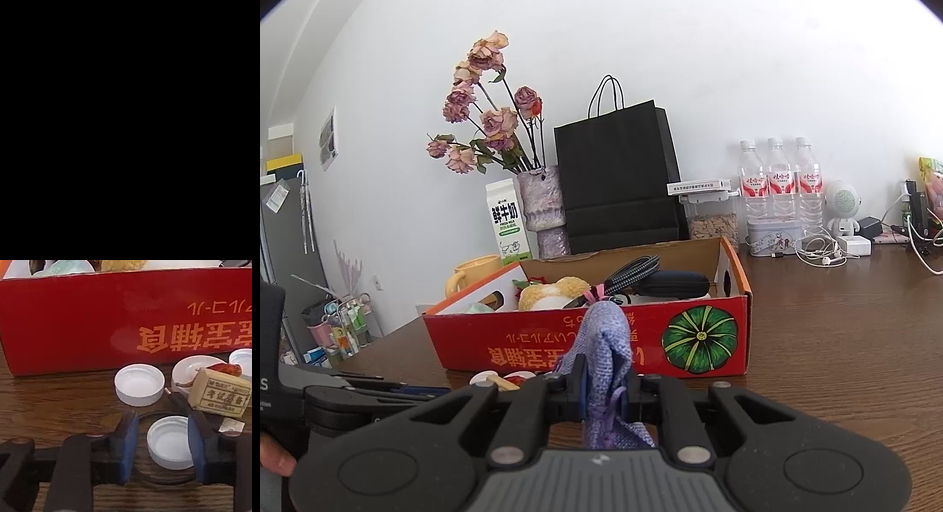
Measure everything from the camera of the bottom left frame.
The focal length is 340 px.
In this photo, of the white bottle cap at <168, 444> and pixel <29, 422>, the one closer to the camera is the white bottle cap at <168, 444>.
Seen from the camera, of the tan labelled block at <221, 396> and the red cardboard box at <212, 323> the further one is the red cardboard box.
Pixel <65, 294> has a depth from the camera of 182 mm.
From the viewpoint, pixel <81, 384> is farther than pixel <214, 372> by approximately 40 mm.
From the viewpoint of this photo, pixel <236, 293> is 191 mm away.
From the lens, pixel <22, 358> is about 213 mm away.
The estimated distance from the tan labelled block at <221, 396> to the red cardboard box at <212, 323> is 53 mm.
